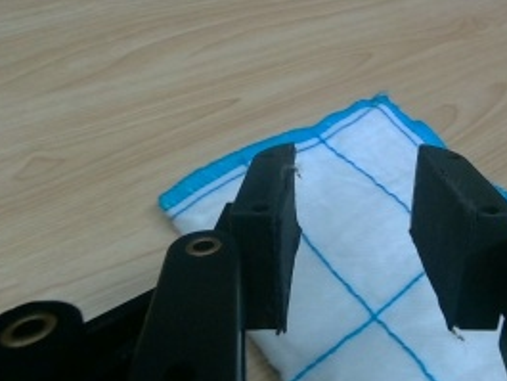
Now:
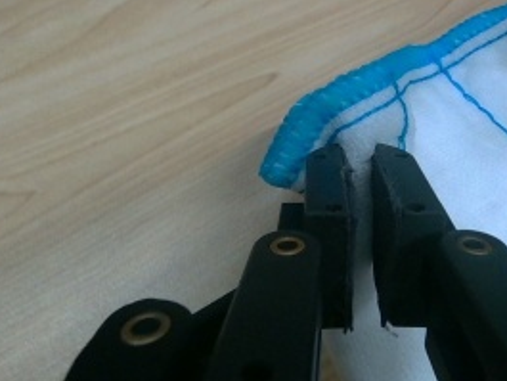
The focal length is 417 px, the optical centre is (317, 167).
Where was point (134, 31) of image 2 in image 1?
[143, 67]
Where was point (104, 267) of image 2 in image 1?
[109, 205]
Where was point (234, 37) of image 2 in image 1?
[211, 75]
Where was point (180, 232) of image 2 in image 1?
[162, 188]
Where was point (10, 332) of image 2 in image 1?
[42, 238]
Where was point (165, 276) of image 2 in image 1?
[149, 213]
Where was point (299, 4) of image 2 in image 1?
[259, 57]
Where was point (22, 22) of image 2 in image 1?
[65, 57]
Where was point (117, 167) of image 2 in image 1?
[123, 148]
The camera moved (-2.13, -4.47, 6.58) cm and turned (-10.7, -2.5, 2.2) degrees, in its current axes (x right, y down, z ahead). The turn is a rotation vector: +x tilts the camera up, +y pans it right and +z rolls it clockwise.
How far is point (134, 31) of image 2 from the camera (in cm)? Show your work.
In image 1: (143, 67)
Lens distortion: small
With the camera's turn undone = (143, 67) rotated by (10.7, 2.5, -2.2) degrees = (148, -11)
Parallax in y = -11 - 31 = -42 px
Pixels from centre = -11 - 167 = -178 px
Depth = (focal length × move down - pixels from centre × move ahead) / parallax = (417 × (-4.47) - (-178) × 6.58) / (-42) = (-1863.99 - (-1171.24)) / (-42) = -692.75 / (-42) = 16.5 cm
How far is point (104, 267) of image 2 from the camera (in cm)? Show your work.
In image 1: (109, 205)
Lens distortion: small
With the camera's turn undone = (109, 205) rotated by (10.7, 2.5, -2.2) degrees = (132, 134)
Parallax in y = 134 - 267 = -133 px
Pixels from centre = 134 - 167 = -33 px
Depth = (focal length × move down - pixels from centre × move ahead) / parallax = (417 × (-4.47) - (-33) × 6.58) / (-133) = (-1863.99 - (-217.14)) / (-133) = -1646.85 / (-133) = 12.4 cm
